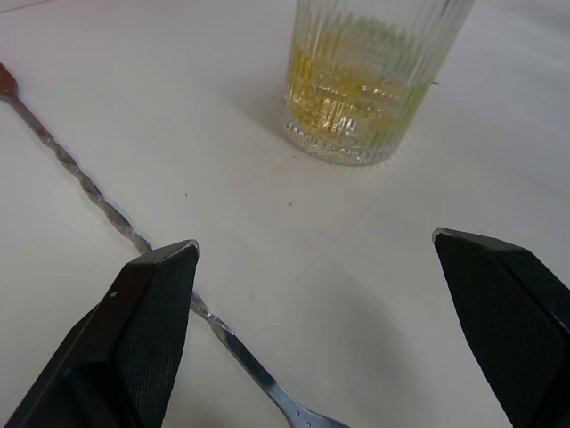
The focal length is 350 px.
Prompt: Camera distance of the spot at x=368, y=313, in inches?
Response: The spot at x=368, y=313 sits about 5.0 in away.

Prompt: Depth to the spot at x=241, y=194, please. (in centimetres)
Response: That's 15.7 cm.

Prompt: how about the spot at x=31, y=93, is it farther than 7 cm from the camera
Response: Yes.

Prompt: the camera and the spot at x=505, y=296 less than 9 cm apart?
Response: Yes.

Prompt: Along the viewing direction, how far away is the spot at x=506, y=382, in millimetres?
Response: Around 71 mm.

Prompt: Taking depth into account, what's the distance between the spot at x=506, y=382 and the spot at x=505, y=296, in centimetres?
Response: Straight line: 1.8 cm.

